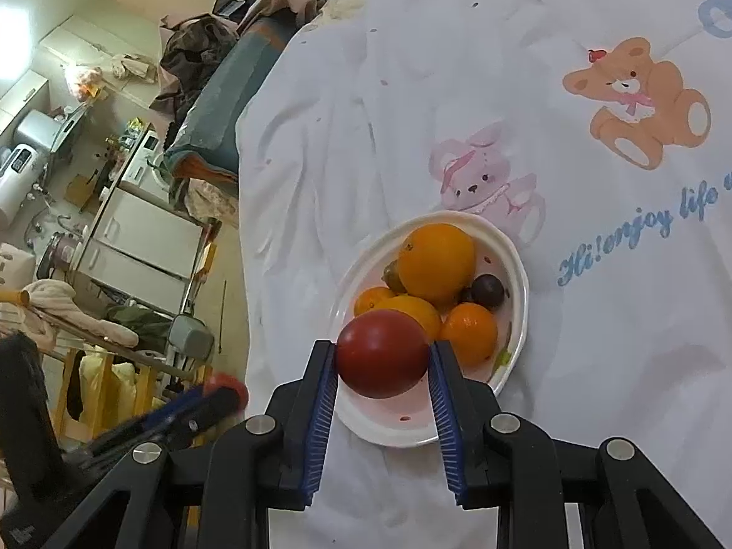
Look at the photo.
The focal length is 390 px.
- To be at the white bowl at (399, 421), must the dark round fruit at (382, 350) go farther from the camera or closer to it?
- farther
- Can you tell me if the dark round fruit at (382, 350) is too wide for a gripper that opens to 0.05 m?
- no
